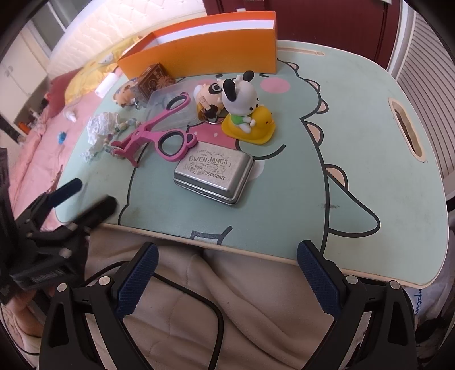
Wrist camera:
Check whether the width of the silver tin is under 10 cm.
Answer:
yes
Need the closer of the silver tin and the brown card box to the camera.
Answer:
silver tin
